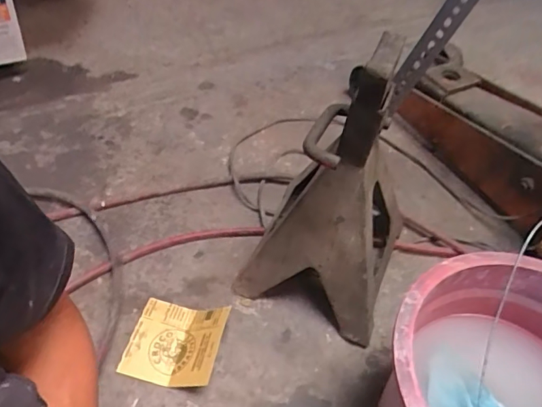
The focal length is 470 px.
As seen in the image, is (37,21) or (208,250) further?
(37,21)

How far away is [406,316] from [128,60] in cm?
104.0

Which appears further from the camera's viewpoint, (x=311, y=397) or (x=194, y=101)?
(x=194, y=101)

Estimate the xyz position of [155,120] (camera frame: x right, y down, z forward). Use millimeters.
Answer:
(-250, -180, 1013)

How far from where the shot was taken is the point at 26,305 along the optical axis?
28.2cm

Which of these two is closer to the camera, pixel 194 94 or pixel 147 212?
pixel 147 212

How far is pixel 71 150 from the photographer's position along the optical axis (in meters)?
0.912

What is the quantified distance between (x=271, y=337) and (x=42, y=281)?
43.2cm

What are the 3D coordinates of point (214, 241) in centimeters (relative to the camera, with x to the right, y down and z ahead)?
(-9.5, 6.4, 79.0)

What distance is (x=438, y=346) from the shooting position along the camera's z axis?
0.543 m

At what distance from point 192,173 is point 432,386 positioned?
568 millimetres

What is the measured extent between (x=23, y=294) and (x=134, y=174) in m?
0.632

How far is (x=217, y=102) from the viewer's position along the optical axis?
1.038 m

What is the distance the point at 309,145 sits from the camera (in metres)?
0.534

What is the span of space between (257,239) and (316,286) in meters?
0.127

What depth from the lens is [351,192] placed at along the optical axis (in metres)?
0.588

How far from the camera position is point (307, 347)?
670 millimetres

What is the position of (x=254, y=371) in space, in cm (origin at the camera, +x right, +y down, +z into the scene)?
(-2.2, 23.0, 64.1)

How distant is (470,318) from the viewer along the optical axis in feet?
1.846

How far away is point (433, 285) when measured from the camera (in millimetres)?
490

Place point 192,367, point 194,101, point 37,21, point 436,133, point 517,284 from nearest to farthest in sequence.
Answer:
point 517,284 < point 192,367 < point 436,133 < point 194,101 < point 37,21

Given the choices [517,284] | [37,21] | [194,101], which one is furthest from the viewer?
[37,21]

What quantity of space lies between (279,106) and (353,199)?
550mm
